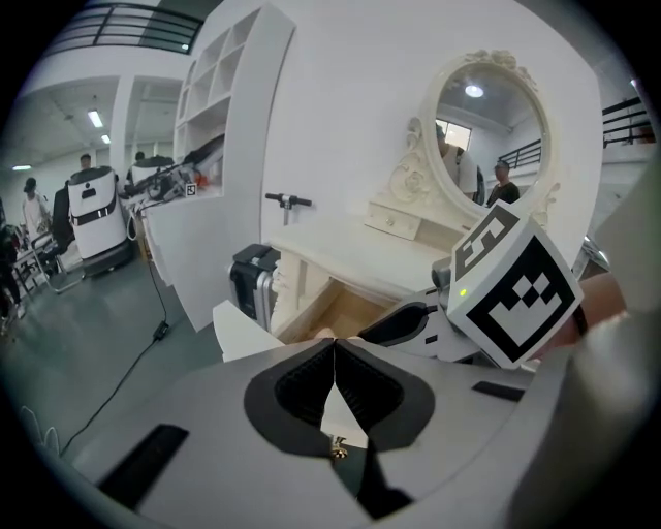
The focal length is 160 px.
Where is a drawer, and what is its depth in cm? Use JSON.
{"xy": [390, 221], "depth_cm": 46.0}
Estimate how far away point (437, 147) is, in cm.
39.5
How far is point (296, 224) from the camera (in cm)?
38.9
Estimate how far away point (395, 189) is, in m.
0.52
